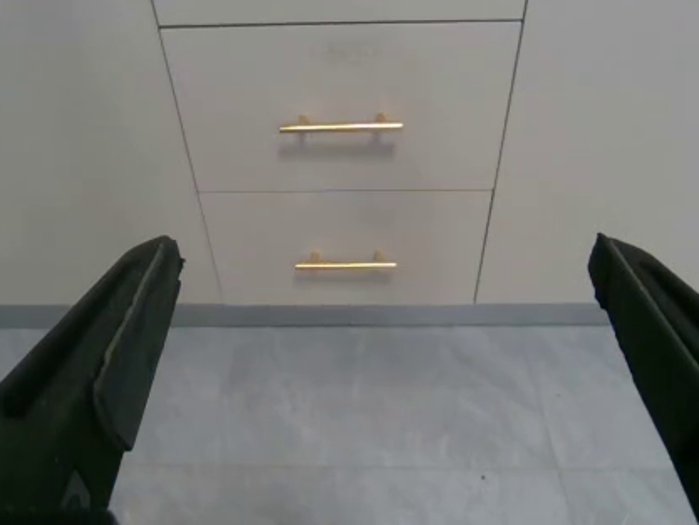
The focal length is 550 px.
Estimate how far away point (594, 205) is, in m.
0.799
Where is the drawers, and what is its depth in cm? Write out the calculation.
Location: (342, 108)
Opposite edges: (181, 106), (503, 106)
Span in pixels = 503 − 181 = 322 px
True span ≈ 41.3 cm
Distance = focal length × true span ÷ span in pixels = 550 × 41.3 ÷ 322 = 70.5 cm
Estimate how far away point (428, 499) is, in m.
0.769
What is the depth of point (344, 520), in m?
0.740
